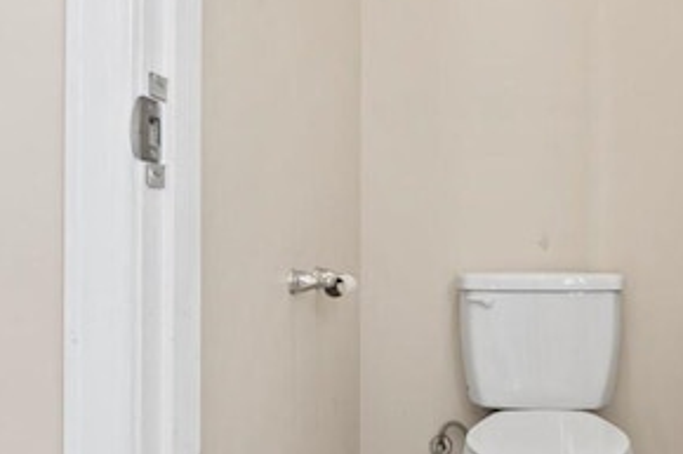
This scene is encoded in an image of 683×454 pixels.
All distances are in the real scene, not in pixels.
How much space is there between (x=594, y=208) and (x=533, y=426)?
0.70 m

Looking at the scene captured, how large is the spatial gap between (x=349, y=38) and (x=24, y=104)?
1239 millimetres

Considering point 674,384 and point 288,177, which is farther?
point 674,384

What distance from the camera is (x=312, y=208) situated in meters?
1.50

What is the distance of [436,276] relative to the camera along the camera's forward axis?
1.95 metres

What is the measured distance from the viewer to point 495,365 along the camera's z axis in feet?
5.74

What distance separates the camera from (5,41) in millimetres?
741

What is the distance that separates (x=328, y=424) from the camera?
1.62 m

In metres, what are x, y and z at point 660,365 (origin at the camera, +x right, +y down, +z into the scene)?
(0.88, 0.39, 1.80)

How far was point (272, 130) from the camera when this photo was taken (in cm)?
125

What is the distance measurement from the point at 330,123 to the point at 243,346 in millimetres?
723

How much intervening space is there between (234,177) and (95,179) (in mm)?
384

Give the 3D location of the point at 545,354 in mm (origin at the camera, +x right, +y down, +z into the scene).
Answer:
(516, 324, 1713)

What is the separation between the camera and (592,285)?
67.0 inches

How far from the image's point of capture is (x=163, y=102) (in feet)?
2.41

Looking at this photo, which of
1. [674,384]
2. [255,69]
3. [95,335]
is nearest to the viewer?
[95,335]

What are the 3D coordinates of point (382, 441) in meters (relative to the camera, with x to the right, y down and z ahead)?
(0.12, 0.60, 1.96)

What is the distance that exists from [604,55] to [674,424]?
105 cm

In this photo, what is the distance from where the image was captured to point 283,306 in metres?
1.28

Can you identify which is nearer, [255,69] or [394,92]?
[255,69]

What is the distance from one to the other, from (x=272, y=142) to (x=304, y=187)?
0.22 m

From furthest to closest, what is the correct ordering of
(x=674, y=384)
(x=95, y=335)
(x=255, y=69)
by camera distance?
1. (x=674, y=384)
2. (x=255, y=69)
3. (x=95, y=335)

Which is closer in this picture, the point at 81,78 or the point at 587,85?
the point at 81,78
